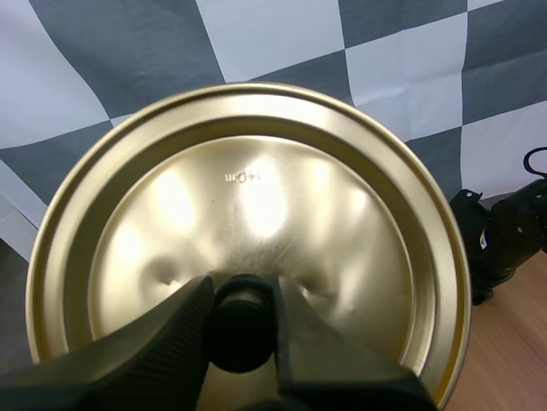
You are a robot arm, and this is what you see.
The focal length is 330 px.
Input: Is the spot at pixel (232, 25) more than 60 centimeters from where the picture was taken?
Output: no
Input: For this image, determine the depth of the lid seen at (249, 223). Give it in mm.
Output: The lid seen at (249, 223) sits about 149 millimeters away.
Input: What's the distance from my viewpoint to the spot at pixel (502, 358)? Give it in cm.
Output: Somewhere near 46.1 centimeters.
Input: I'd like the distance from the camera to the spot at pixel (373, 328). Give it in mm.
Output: About 147 millimeters.
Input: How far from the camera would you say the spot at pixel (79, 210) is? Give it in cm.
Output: Approximately 14.6 centimeters.
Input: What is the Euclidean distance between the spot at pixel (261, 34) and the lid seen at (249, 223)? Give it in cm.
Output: About 32.4 centimeters apart.
